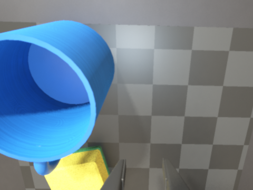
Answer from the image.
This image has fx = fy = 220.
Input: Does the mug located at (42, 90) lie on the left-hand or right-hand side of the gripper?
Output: left
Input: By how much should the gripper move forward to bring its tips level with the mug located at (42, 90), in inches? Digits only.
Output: 3.1
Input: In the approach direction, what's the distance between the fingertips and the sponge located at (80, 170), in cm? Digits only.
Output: 5.6
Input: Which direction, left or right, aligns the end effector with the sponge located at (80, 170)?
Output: left
